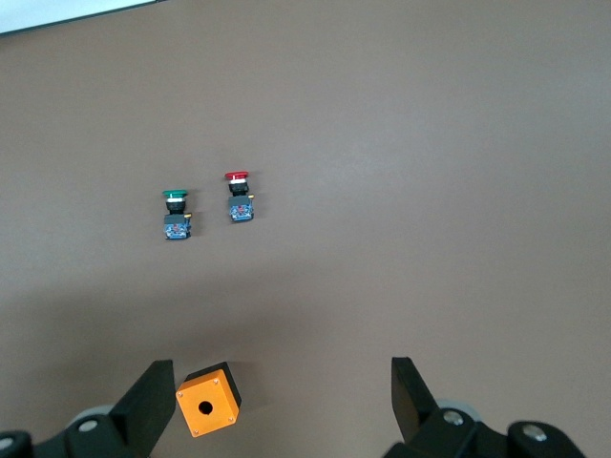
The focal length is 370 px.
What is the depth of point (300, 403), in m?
0.633
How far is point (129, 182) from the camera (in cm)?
60.2
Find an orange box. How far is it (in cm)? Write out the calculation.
Position in the image: (207, 399)
Endpoints: (181, 410), (237, 390)
Size in the image = √((237 − 181)² + (410 − 390)²) = 59 px
Actual size ≈ 9.0 cm
Depth = focal length × actual size ÷ size in the image = 370 × 9.0 ÷ 59 = 56.4 cm
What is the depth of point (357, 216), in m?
0.612
